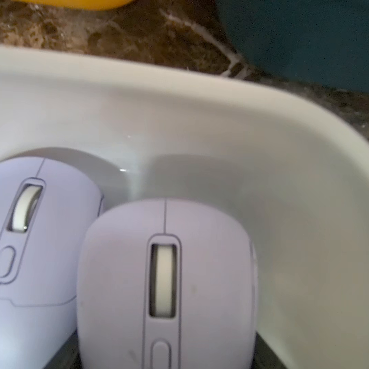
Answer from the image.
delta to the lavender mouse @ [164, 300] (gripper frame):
0.1 cm to the left / 3.6 cm up / 1.6 cm back.
